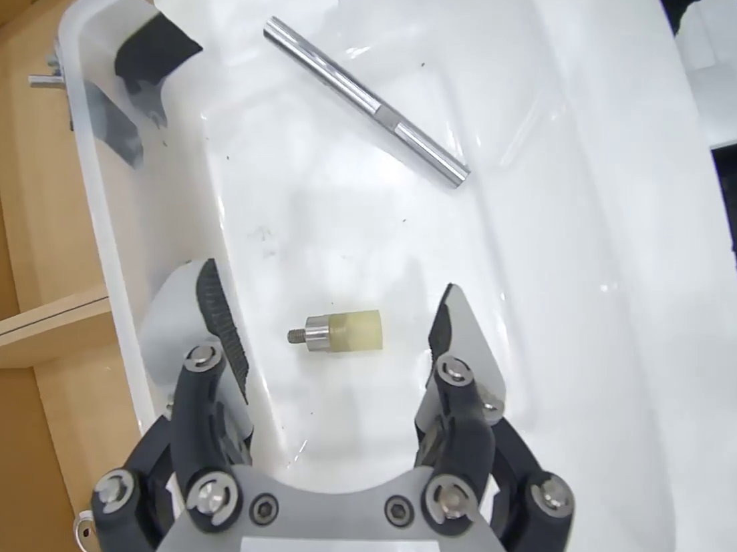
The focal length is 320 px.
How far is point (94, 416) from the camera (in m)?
0.258
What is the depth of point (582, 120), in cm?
18.5
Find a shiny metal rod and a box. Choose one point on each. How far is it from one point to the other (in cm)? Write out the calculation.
Shiny metal rod: pixel (284, 37), depth ~ 20.3 cm
Box: pixel (29, 414), depth ~ 26.2 cm
Offset in the image plane ~ 35.9 cm
Depth offset = 26.2 - 20.3 = 5.9 cm
Total distance = sqrt(offset in the image plane**2 + depth offset**2) = sqrt(35.9**2 + 5.9**2) = 36.4 cm
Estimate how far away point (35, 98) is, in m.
0.271
